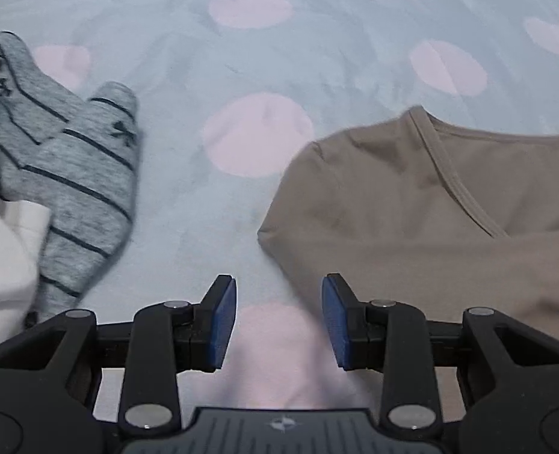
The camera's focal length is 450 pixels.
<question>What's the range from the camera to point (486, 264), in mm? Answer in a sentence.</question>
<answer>Point (486, 264) has a depth from the camera of 239 millimetres.</answer>
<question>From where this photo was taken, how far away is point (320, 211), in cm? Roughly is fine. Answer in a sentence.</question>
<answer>The z-distance from the camera to point (320, 211) is 25 centimetres.</answer>
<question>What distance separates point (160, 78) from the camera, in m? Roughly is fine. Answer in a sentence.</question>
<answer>From where the picture was taken, point (160, 78) is about 0.30 metres away.</answer>
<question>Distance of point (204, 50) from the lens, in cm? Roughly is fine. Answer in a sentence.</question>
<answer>Point (204, 50) is at a depth of 33 centimetres.</answer>
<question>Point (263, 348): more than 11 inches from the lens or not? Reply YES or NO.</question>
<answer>NO.</answer>
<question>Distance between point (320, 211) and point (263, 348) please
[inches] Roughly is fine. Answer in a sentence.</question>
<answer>The actual distance between point (320, 211) and point (263, 348) is close to 3 inches.</answer>
